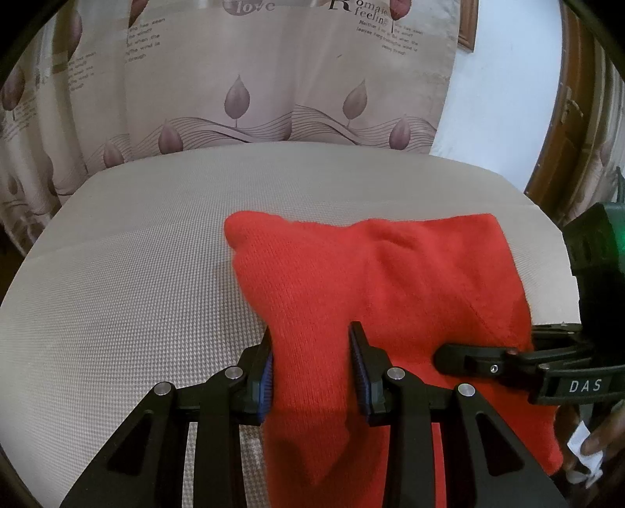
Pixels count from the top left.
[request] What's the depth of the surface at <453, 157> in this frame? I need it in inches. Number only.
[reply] 20.8
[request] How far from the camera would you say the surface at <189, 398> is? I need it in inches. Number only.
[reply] 2.6
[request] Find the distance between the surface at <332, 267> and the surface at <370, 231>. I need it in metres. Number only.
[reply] 0.071
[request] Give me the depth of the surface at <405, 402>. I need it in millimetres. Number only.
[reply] 63
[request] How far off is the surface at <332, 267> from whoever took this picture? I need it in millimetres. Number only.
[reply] 125
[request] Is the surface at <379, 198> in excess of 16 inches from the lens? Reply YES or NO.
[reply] NO
